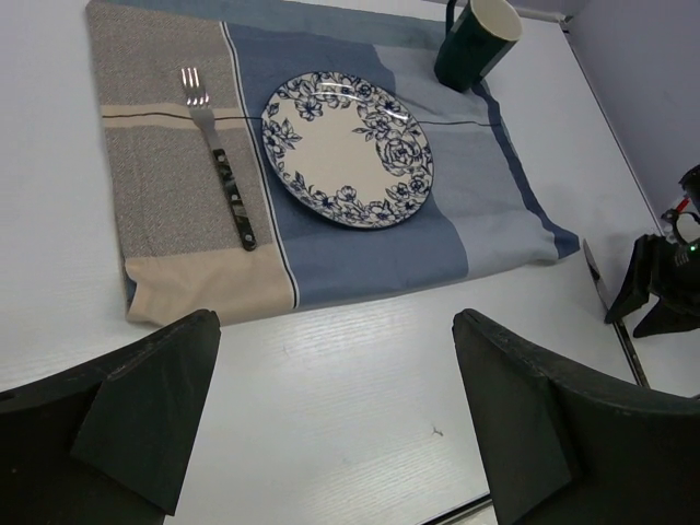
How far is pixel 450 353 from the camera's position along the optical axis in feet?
1.57

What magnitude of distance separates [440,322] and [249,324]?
21.4 cm

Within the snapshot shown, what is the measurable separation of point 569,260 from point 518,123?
23.2cm

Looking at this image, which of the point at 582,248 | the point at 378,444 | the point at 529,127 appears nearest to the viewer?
the point at 378,444

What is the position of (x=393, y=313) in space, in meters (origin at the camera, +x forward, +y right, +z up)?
(0.470, 0.044, -0.049)

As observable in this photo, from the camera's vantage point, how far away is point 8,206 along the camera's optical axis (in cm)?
36.6

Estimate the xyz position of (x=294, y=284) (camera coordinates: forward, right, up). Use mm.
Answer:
(415, -57, -16)

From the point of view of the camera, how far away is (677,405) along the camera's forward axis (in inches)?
2.46

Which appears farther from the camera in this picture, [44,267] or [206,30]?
[206,30]

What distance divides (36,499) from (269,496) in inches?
13.28

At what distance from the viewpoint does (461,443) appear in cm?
44.7

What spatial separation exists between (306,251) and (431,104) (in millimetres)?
308

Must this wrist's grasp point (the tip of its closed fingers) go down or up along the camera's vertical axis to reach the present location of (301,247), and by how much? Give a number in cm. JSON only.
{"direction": "up", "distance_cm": 3.8}

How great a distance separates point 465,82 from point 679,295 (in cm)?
39.1

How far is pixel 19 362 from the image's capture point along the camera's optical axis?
332 millimetres

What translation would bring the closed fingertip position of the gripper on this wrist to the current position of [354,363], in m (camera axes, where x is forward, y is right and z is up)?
(0.285, 0.008, -0.080)

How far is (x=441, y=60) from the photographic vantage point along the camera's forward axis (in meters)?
0.61

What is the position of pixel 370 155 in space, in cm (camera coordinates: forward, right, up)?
(52.3, 2.1, 13.8)

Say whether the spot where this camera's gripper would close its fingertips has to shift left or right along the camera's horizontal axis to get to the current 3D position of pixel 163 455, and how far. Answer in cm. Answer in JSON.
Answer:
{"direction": "left", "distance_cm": 4.2}

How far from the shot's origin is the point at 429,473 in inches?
16.66

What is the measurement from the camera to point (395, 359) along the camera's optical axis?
0.45 meters

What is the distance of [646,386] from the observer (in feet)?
1.88

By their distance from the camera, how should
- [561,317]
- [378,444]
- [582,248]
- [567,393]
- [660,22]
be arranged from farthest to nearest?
[660,22] > [582,248] > [561,317] > [378,444] > [567,393]

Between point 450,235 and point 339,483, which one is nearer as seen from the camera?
point 339,483

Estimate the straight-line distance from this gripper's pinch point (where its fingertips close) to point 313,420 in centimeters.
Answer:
28.2

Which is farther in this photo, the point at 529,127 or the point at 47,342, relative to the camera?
the point at 529,127

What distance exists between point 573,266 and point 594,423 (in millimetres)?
603
